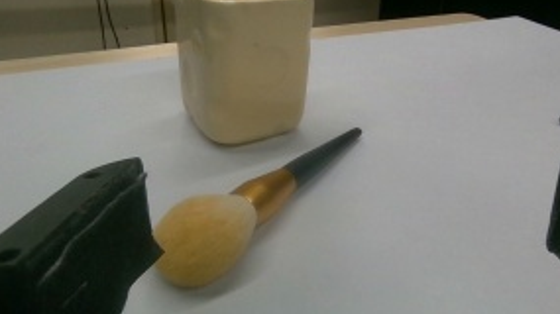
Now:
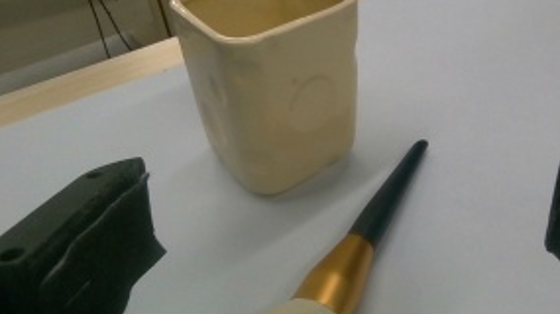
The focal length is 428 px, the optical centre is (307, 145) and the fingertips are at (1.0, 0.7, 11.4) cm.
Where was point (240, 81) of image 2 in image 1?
[215, 34]
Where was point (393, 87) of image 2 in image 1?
[345, 96]
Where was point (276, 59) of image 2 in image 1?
[244, 22]
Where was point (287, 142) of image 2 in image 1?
[245, 97]
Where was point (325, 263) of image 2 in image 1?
[256, 179]
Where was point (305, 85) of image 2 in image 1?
[265, 51]
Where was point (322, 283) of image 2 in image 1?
[250, 187]
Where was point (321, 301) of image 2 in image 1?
[246, 197]
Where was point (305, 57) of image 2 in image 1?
[267, 28]
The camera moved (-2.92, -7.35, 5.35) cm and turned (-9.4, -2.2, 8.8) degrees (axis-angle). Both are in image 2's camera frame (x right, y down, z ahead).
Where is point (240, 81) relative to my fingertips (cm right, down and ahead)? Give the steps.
Same point in image 1: (215, 34)
Lens distortion: small
Corrected for the turn = (215, 34) rotated by (9.4, 2.2, -8.8) degrees = (205, -28)
Parallax in y = -28 - 81 = -109 px
Pixels from centre = -28 - 145 = -173 px
Depth = (focal length · move down - pixels from centre · move ahead) / parallax = (428 · (-7.35) - (-173) · 5.35) / (-109) = (-3145.8 - (-925.55)) / (-109) = -2220.25 / (-109) = 20.4 cm
Right of the camera = (x - centre x) · depth / focal length = (240 - 307) · 20.4 / 428 = -3.2 cm
Down from the camera = (y - centre y) · depth / focal length = (81 - 145) · 20.4 / 428 = -3.1 cm
From the fingertips = (right, down, depth) - fingertips = (-3.2, -3.1, 20.4) - (1.0, 0.7, 11.4) = (-4.2, -3.8, 9.0) cm
Between the fingers? no
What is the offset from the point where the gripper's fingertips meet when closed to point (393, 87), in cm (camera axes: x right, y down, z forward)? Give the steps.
Same point in image 1: (345, 96)
Lens distortion: small
Corrected for the turn = (345, 96) rotated by (9.4, 2.2, -8.8) degrees = (349, 16)
Parallax in y = 16 - 87 = -71 px
Pixels from centre = 16 - 145 = -129 px
Depth = (focal length · move down - pixels from centre · move ahead) / parallax = (428 · (-7.35) - (-129) · 5.35) / (-71) = (-3145.8 - (-690.15)) / (-71) = -2455.65 / (-71) = 34.6 cm
Right of the camera = (x - centre x) · depth / focal length = (393 - 307) · 34.6 / 428 = 7.0 cm
Down from the camera = (y - centre y) · depth / focal length = (87 - 145) · 34.6 / 428 = -4.7 cm
From the fingertips = (right, down, depth) - fingertips = (7.0, -4.7, 34.6) - (1.0, 0.7, 11.4) = (6.0, -5.4, 23.2) cm
Between the fingers? no
